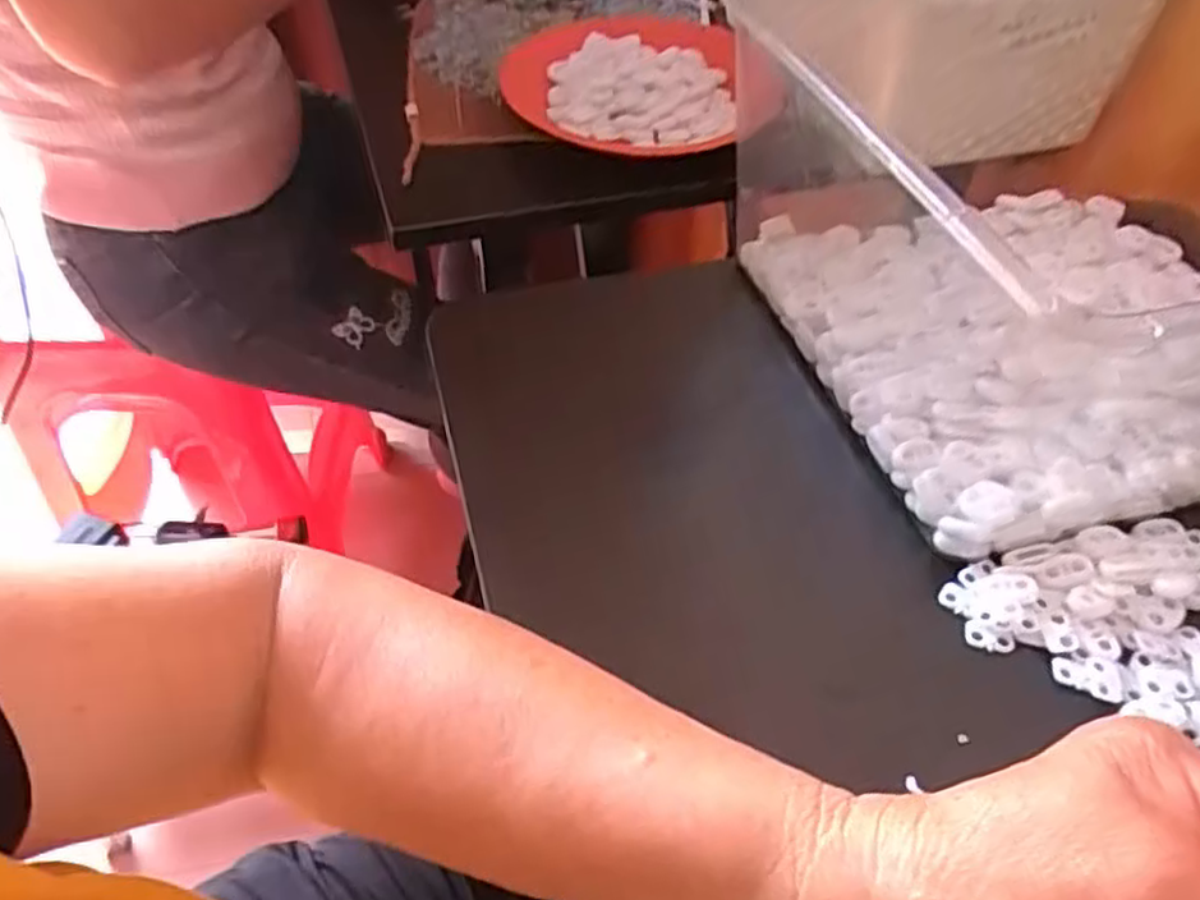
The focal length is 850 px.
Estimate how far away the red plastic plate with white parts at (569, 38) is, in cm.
62.1
